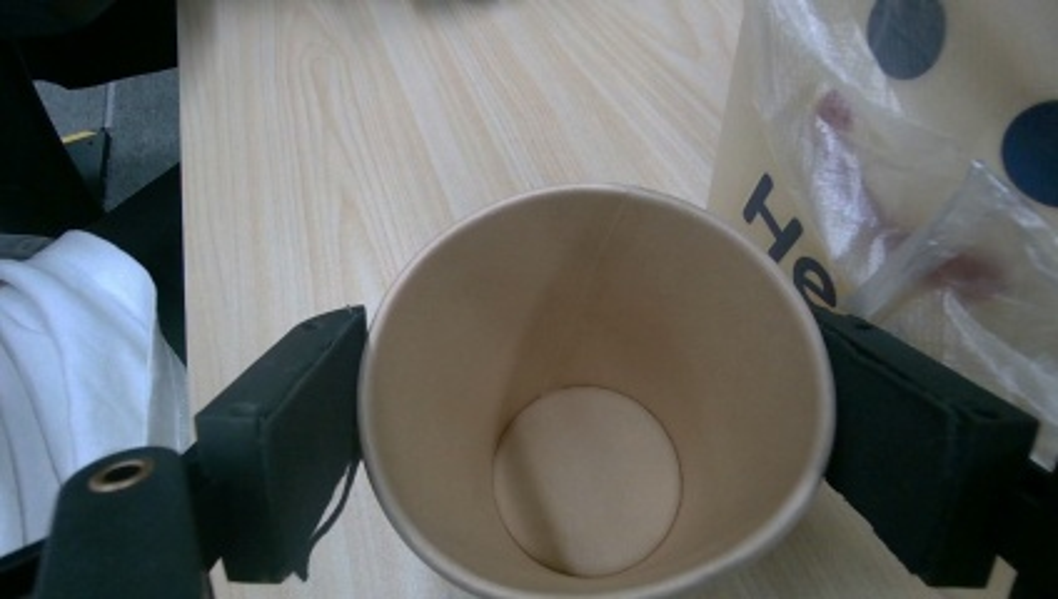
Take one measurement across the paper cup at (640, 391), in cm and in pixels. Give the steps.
Actual size: about 7.2 cm
Opposite edges: (360, 391), (832, 391)
Size in pixels = 832 - 360 = 472 px
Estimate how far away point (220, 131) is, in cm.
25.6
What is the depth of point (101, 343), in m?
0.23
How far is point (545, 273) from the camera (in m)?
0.12
